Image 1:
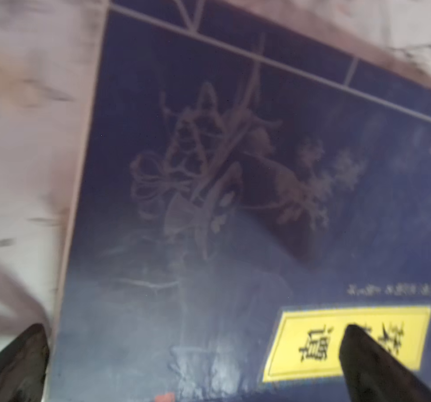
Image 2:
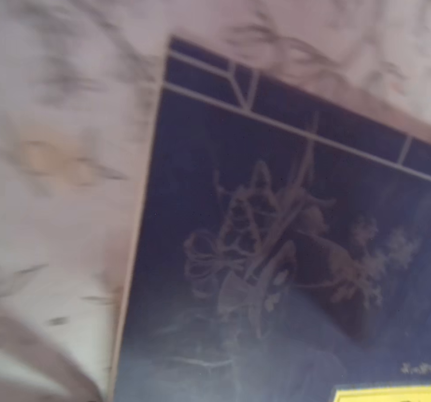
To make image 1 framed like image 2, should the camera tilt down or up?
up
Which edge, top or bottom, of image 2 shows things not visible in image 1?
top
